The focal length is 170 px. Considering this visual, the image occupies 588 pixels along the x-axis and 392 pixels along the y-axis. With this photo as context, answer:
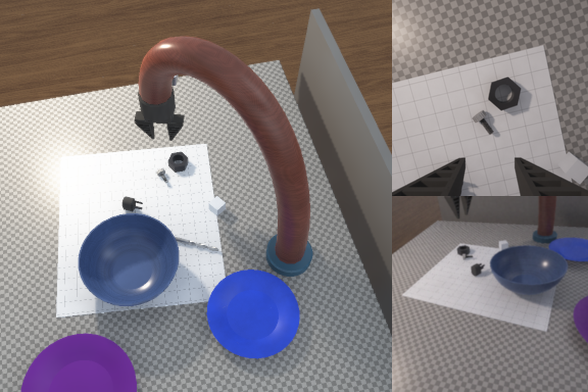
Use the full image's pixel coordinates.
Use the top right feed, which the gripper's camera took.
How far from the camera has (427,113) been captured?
0.24 m

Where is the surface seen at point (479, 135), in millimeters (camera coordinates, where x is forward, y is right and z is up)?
(248, -15, -53)

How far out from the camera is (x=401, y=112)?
0.24 metres

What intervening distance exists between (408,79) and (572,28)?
234mm

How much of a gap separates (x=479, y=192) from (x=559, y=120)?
0.16 m

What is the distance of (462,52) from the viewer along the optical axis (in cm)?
23.8

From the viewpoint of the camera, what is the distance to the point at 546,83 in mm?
242

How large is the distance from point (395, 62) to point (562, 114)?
0.24 metres

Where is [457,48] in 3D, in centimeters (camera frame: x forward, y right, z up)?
(23.7, -4.5, 6.9)

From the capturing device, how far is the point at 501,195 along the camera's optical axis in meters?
0.26

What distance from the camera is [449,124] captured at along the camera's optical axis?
0.25 meters

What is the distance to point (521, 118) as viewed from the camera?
9.71 inches

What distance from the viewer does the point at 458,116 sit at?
0.24 meters

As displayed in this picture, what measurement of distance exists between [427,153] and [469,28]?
0.19 m
